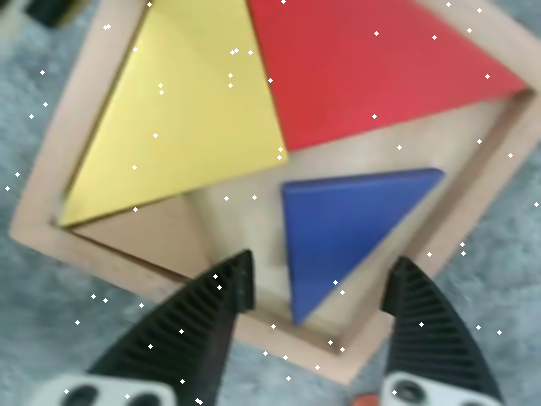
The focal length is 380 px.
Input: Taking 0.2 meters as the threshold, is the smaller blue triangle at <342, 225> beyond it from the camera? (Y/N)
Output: N
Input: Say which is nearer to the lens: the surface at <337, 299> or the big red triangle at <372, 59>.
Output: big red triangle at <372, 59>
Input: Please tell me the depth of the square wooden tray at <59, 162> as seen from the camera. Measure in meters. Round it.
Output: 0.11
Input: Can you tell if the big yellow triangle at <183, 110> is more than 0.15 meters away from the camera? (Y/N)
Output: N
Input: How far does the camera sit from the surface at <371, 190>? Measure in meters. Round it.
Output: 0.12
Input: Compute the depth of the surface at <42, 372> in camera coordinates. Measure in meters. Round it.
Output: 0.14
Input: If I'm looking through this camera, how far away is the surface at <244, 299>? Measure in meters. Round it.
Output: 0.11
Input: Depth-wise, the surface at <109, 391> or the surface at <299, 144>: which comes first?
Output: surface at <109, 391>
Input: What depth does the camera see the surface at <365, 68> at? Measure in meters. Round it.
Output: 0.10
